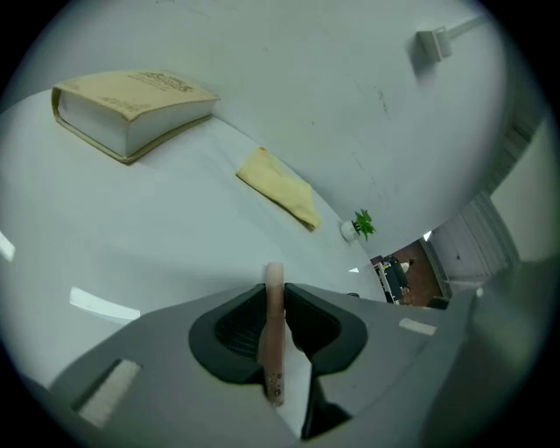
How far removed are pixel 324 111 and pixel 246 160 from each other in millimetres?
223

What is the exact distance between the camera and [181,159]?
126mm

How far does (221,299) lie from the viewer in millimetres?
78

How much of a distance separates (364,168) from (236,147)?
406 millimetres

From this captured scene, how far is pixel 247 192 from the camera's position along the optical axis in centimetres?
17.8

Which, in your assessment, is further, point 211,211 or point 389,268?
point 389,268

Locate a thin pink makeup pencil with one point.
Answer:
(273,332)

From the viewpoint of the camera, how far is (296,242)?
196 millimetres

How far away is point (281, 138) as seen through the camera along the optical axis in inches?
11.63

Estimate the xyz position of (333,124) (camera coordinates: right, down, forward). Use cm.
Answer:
(14.1, -24.1, 27.1)

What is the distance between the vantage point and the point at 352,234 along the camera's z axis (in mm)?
352

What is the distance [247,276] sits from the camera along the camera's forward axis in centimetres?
11.5

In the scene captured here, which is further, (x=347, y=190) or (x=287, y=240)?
(x=347, y=190)

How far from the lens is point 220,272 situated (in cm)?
10.0

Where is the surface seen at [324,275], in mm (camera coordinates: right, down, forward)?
(78, 90, 203)

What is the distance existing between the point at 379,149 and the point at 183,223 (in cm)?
51.4

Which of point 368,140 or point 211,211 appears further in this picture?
point 368,140

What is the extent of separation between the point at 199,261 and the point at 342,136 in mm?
405
